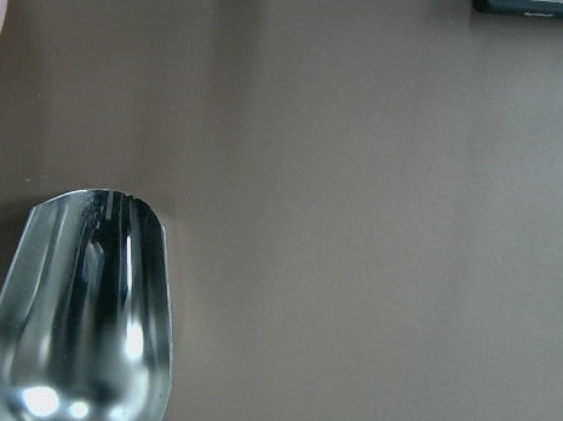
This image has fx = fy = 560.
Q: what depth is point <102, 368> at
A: 294 mm
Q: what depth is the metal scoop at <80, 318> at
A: 293 mm
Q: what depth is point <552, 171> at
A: 326 mm
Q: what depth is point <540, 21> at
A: 317 mm
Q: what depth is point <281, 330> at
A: 327 mm
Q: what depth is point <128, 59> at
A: 307 mm
